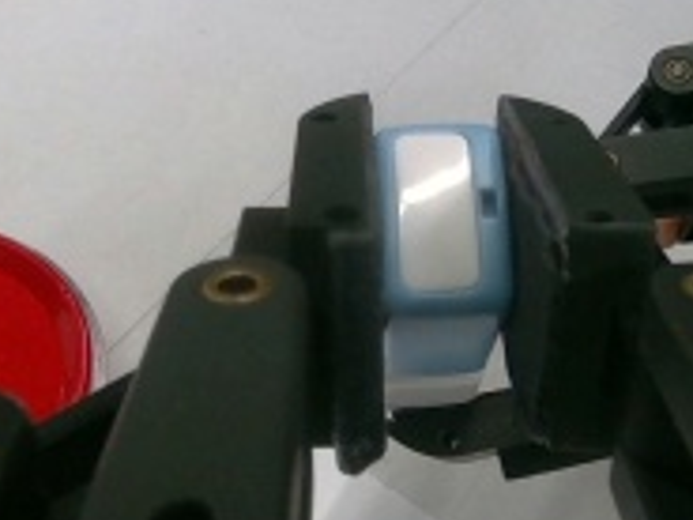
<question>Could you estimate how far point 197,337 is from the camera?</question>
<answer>7.2 cm</answer>
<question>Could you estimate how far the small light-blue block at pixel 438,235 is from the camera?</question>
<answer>10.1 cm</answer>
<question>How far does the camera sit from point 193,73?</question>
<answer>26.5 cm</answer>
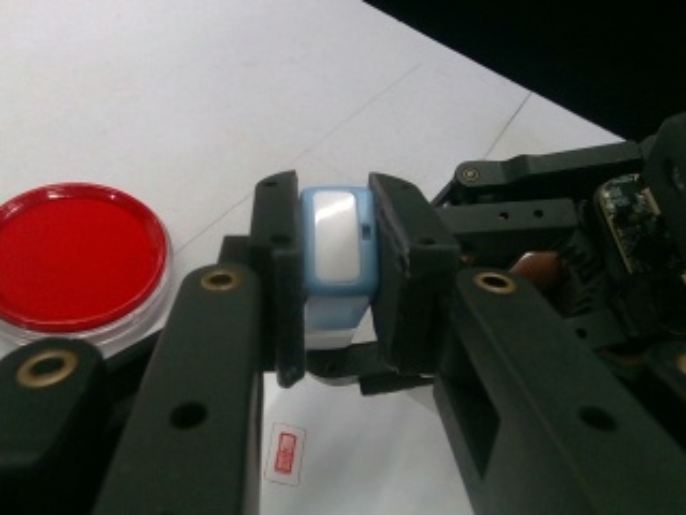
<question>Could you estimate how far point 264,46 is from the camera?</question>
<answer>35.9 cm</answer>
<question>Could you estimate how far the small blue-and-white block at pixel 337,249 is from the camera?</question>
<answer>10.2 cm</answer>
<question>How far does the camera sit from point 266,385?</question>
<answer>18.8 cm</answer>
